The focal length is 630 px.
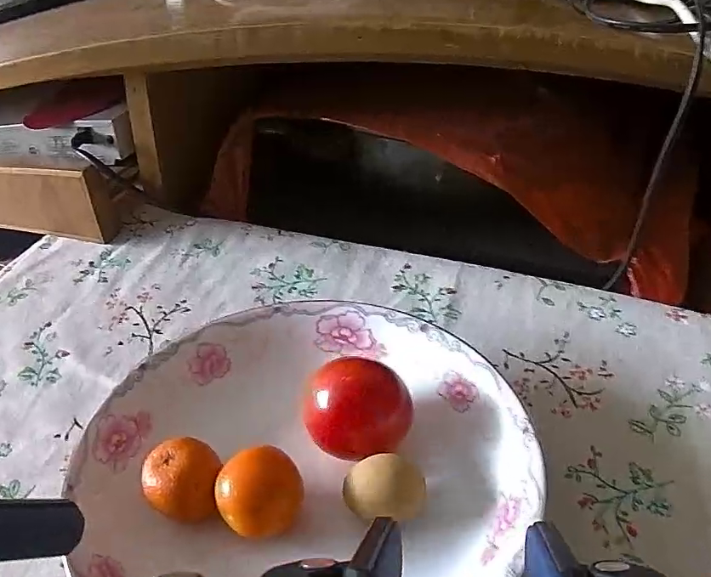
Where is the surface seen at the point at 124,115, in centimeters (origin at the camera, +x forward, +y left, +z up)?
(43.8, 17.3, 13.1)

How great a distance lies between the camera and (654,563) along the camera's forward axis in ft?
0.676

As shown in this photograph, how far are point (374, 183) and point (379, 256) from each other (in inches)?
3.96

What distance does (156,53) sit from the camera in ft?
1.155

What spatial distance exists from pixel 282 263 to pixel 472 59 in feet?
0.540

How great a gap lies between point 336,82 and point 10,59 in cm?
24.6

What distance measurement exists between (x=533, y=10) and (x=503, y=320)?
0.182 metres

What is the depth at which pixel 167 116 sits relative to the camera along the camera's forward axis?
0.429 metres

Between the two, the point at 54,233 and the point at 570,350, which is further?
the point at 54,233

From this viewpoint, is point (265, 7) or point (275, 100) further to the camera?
point (275, 100)

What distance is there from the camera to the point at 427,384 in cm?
27.2

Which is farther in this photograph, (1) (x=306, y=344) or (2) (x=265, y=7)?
(2) (x=265, y=7)

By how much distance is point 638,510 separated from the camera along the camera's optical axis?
228 mm

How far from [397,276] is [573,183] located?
5.67 inches

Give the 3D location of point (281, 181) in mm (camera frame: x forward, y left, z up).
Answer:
(473, 56, 81)

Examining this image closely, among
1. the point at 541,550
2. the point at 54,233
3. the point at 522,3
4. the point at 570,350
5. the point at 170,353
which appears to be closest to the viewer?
the point at 541,550

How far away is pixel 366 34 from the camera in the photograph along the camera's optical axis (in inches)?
12.67

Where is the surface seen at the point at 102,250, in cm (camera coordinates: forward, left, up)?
(42.0, 17.8, 3.1)

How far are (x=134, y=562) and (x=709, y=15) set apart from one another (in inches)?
14.91

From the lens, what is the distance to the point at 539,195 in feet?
1.291

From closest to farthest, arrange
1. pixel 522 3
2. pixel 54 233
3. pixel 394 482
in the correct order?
pixel 394 482 → pixel 522 3 → pixel 54 233

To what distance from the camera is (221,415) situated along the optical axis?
27.8cm

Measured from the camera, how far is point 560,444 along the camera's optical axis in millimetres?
261
